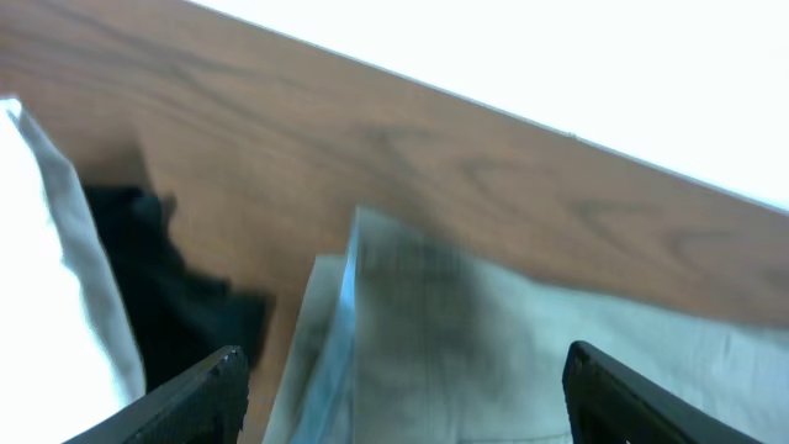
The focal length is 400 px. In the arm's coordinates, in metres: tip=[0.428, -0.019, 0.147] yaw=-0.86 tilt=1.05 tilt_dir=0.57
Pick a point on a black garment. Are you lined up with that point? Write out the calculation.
Black garment: pixel (188, 318)
Going straight down, the gripper lands at: (329, 432)
Error right in the picture ~ -0.081 m
Error up in the picture ~ 0.047 m
Picture right, in the arm's axes = (cos(yaw), sin(yaw)) = (cos(-0.86), sin(-0.86)) = (0.652, -0.758)
Picture up, in the arm's axes = (-sin(yaw), cos(yaw)) = (0.758, 0.652)
Move = error right * picture right + error up * picture up = -0.081 * (0.652, -0.758) + 0.047 * (0.758, 0.652) = (-0.017, 0.092) m
Target = tip + move = (0.428, -0.019) + (-0.017, 0.092) = (0.411, 0.073) m
Length of the move = sqrt((-0.017)**2 + 0.092**2) = 0.094 m
Lined up (within 0.02 m)? 0.094 >= 0.02, so no
